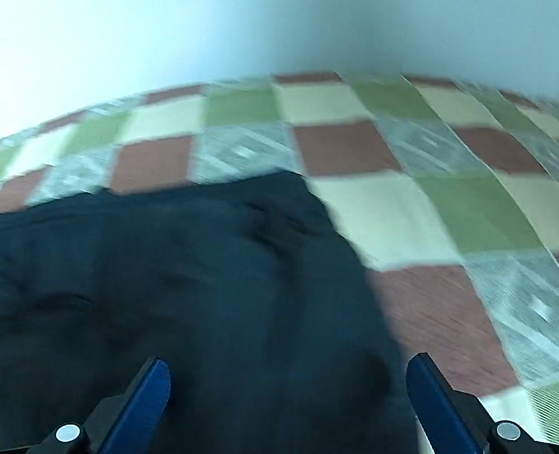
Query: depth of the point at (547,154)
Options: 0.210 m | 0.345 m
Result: 0.345 m
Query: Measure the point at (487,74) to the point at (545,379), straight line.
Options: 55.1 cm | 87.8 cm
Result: 55.1 cm
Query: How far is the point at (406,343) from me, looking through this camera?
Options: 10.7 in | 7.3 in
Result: 7.3 in
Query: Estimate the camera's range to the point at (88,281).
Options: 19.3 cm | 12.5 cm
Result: 19.3 cm
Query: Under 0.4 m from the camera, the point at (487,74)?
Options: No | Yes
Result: No
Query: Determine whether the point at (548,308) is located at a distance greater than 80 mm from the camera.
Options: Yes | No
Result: Yes
